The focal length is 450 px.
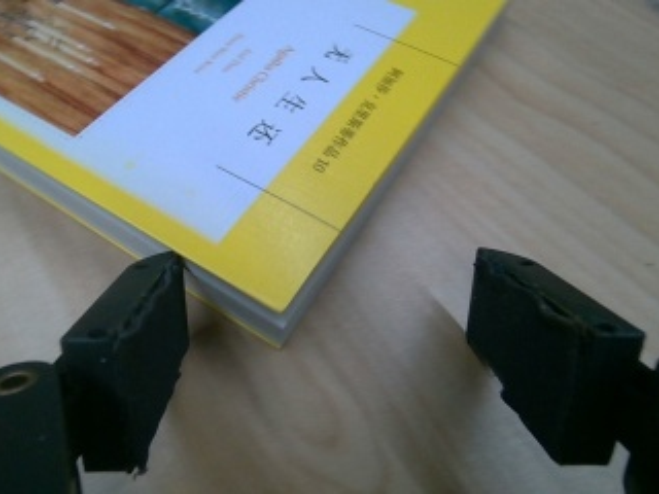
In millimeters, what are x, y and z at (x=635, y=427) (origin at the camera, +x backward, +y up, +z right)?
(-64, -25, 42)

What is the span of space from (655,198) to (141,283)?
0.141 m

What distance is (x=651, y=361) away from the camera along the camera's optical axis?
0.112m

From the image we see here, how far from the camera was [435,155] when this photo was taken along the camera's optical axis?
5.38 inches

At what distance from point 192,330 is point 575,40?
16.5 cm

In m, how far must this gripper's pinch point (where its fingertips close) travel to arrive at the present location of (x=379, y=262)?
0.015

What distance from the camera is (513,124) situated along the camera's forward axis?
0.145 metres

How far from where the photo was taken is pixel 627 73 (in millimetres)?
160

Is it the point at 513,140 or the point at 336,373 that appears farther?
the point at 513,140

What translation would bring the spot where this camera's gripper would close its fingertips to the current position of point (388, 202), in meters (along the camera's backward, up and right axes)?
(-0.014, 0.019, 0.017)

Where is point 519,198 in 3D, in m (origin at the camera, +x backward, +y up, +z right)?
(-0.131, 0.014, 0.054)

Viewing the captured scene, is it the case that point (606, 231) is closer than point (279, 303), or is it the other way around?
point (279, 303)

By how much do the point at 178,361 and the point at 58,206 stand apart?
0.209ft

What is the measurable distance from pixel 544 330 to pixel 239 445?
0.063m

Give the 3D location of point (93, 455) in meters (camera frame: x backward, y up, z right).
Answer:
(-0.061, -0.030, -0.034)

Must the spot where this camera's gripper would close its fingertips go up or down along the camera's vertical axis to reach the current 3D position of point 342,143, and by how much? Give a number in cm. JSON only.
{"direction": "up", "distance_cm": 3.4}

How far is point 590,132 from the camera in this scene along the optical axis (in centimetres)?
14.6

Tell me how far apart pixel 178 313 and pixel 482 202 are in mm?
90

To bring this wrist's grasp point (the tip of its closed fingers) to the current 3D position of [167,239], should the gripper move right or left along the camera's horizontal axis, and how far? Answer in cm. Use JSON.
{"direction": "left", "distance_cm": 3.7}

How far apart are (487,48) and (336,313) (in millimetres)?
113

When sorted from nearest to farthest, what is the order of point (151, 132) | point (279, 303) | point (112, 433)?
point (112, 433) < point (279, 303) < point (151, 132)

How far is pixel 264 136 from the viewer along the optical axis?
11.8 centimetres

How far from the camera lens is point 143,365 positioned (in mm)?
66

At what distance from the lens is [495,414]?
103mm

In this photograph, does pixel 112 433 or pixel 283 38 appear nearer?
pixel 112 433

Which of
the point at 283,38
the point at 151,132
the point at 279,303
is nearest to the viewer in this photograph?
the point at 279,303

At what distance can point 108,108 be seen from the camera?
11.9 centimetres
